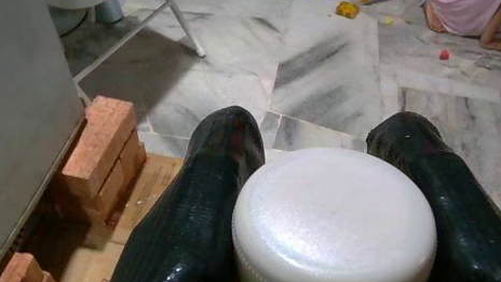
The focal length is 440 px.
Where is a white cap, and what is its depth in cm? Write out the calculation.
Location: (335, 250)
Edge pixels: (235, 258), (434, 258)
Apparent size = 434 - 235 = 199 px
True size ≈ 2.7 cm
Distance from the camera = focal length · true size / apparent size = 440 · 2.7 / 199 = 6.0 cm
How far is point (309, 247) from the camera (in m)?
0.057
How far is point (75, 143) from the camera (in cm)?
83.8
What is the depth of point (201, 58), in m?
1.331
